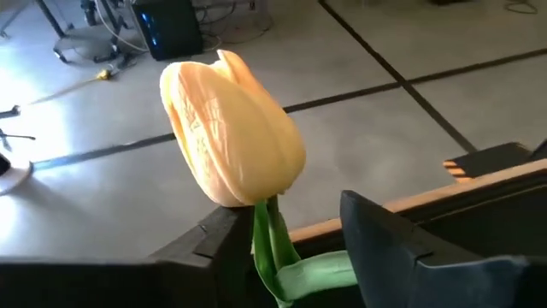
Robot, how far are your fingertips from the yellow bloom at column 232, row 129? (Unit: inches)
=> Looks like 1.6 in.
